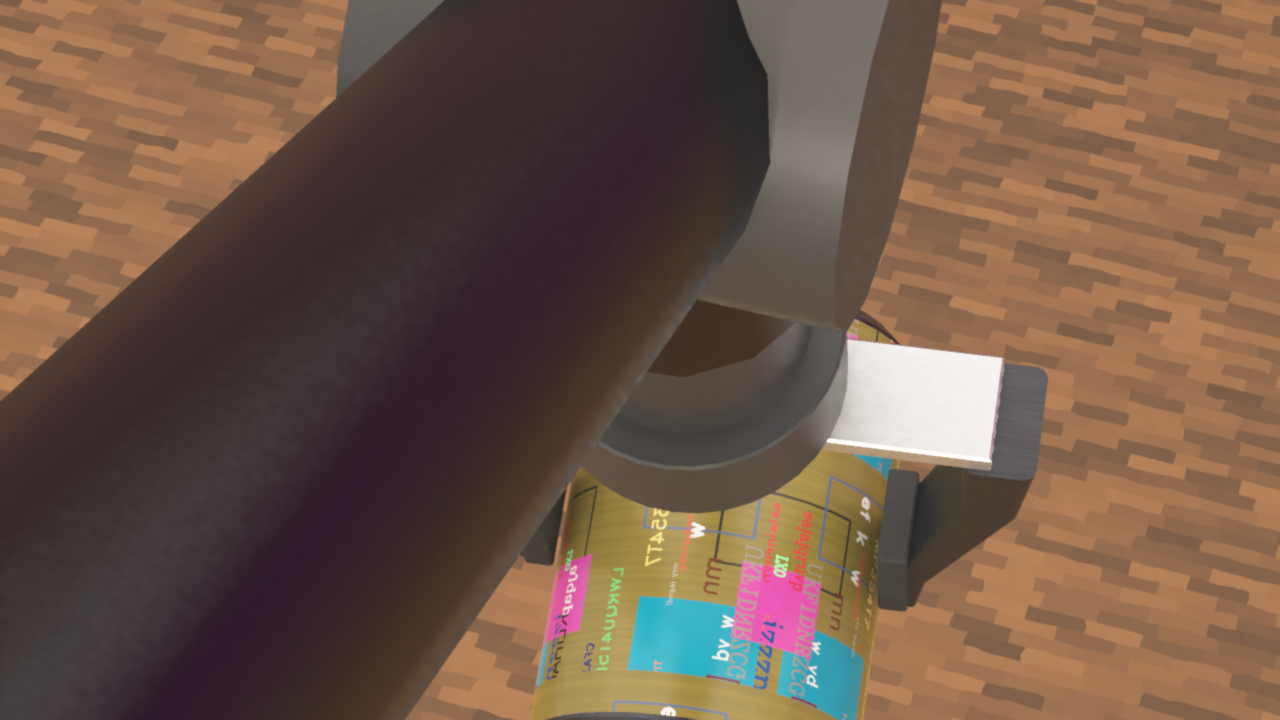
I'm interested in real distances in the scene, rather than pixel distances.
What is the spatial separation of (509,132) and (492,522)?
0.223 ft

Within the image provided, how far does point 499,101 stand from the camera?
46.0 cm

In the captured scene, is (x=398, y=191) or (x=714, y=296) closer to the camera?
(x=398, y=191)

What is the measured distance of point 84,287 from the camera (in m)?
2.255

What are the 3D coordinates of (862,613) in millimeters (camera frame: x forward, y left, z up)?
(781, -50, -56)

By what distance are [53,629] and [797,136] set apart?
22.6 centimetres

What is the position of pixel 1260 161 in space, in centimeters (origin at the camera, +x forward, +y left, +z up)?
(236.2, -41.8, 13.4)

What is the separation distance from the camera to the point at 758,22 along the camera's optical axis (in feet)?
1.735

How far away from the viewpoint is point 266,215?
41.8cm

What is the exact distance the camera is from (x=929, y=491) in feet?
2.469

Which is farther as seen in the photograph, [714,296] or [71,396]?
[714,296]

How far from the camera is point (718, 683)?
0.753 m

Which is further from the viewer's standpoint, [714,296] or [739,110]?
[714,296]

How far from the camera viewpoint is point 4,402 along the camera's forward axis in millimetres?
375

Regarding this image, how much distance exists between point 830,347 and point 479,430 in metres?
0.274

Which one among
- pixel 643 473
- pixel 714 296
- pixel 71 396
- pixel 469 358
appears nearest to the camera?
pixel 71 396

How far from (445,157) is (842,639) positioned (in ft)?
1.150

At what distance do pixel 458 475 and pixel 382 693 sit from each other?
0.108 ft

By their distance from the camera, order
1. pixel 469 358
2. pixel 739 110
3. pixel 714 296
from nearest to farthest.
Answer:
pixel 469 358
pixel 739 110
pixel 714 296

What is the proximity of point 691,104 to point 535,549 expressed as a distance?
30.1cm

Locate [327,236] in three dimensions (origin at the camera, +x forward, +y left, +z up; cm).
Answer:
(41.3, 3.7, 1.5)

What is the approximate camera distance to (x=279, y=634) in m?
0.350

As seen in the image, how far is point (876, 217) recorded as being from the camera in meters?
0.573
